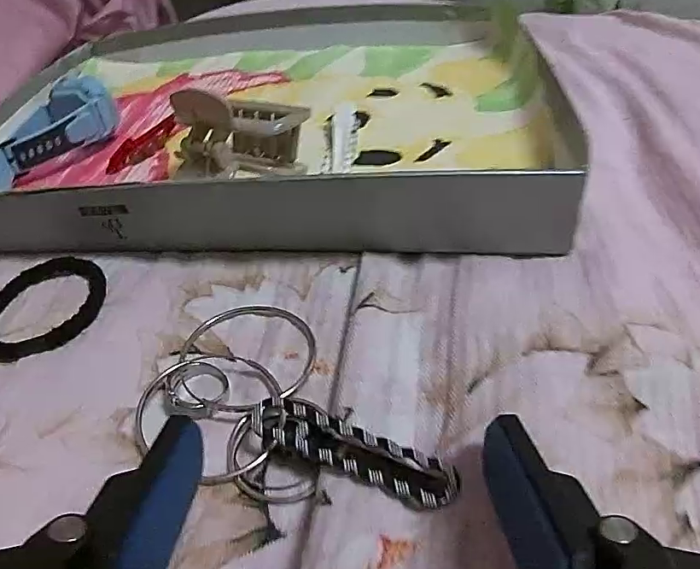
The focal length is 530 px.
Q: Point to a striped strap.
A: <377, 461>
